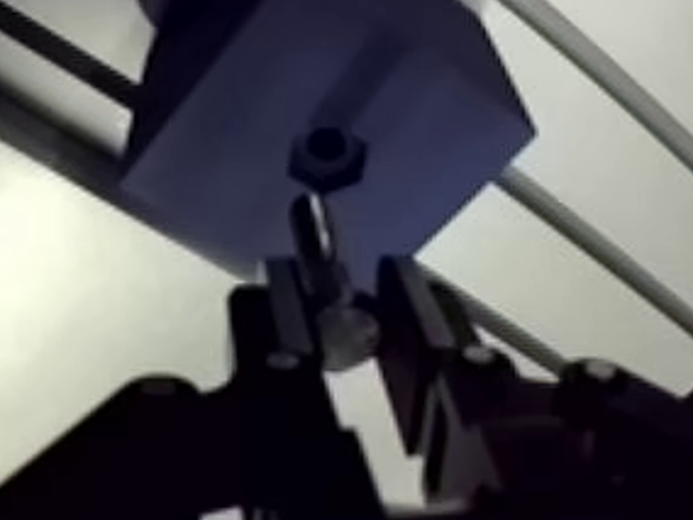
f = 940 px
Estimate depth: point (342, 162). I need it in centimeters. About 22.8 cm
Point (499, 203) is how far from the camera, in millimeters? About 325 mm
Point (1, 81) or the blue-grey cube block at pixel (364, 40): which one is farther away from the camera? Point (1, 81)
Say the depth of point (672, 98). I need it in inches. About 11.9 in
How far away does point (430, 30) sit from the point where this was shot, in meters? About 0.223 m
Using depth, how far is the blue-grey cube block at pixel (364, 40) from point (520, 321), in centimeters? About 18.2 cm
